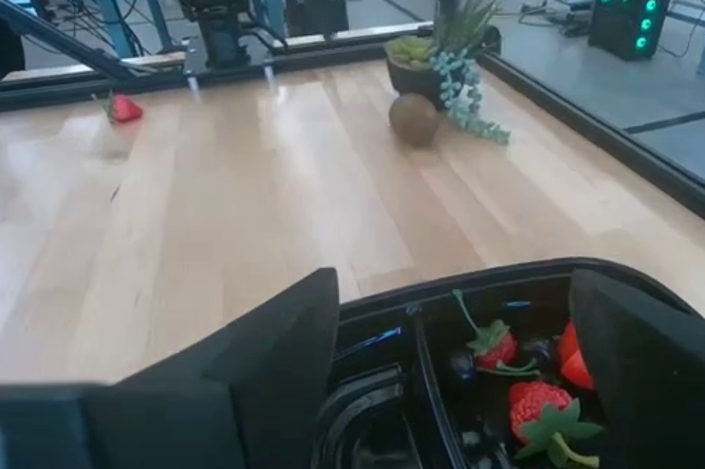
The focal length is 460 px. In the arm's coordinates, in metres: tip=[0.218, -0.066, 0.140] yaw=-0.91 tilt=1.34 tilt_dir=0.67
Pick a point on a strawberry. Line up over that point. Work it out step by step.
Strawberry: at (545, 413)
Going straight down, the gripper lands: below the image
Gap right in the image ≈ 0.046 m
Gap up in the image ≈ 0.050 m
Image right, in the arm's axes = (cos(yaw), sin(yaw)) = (cos(-0.91), sin(-0.91)) = (0.614, -0.790)
Image up, in the arm's axes = (-sin(yaw), cos(yaw)) = (0.790, 0.614)
Move = gap right · image right + gap up · image up = 0.046 · (0.614, -0.790) + 0.050 · (0.790, 0.614) = (0.068, -0.006) m
Target = tip + move = (0.218, -0.066) + (0.068, -0.006) = (0.286, -0.072) m
Distance to move = √(0.068² + (-0.006)²) = 0.068 m
Lined up already (within 0.02 m)? 0.068 ≥ 0.02, so no
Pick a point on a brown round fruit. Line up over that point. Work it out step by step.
Brown round fruit: at (412, 111)
Going straight down, the gripper lands: below the image
Gap right in the image ≈ -0.020 m
Gap up in the image ≈ 0.384 m
Image right, in the arm's axes = (cos(yaw), sin(yaw)) = (cos(-0.91), sin(-0.91)) = (0.614, -0.790)
Image up, in the arm's axes = (-sin(yaw), cos(yaw)) = (0.790, 0.614)
Move = gap right · image right + gap up · image up = -0.020 · (0.614, -0.790) + 0.384 · (0.790, 0.614) = (0.291, 0.252) m
Target = tip + move = (0.218, -0.066) + (0.291, 0.252) = (0.509, 0.186) m
Distance to move = √(0.291² + 0.252²) = 0.385 m
Lined up already (within 0.02 m)? 0.385 ≥ 0.02, so no
